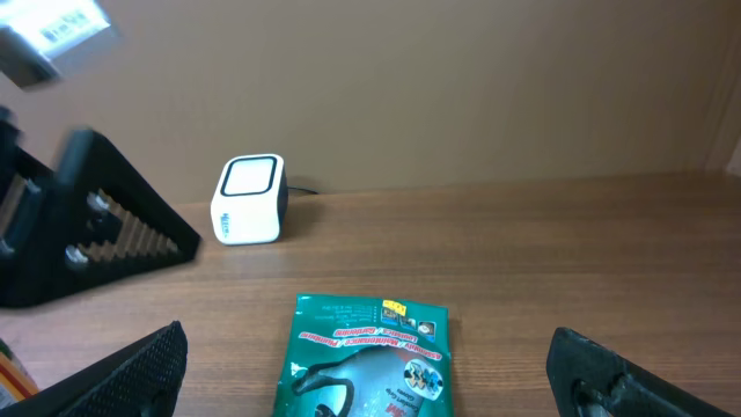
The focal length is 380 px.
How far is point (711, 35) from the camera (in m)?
0.517
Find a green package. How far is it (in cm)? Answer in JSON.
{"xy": [366, 366], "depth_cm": 28.0}
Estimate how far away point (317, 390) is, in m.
0.260
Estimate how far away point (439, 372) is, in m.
0.285
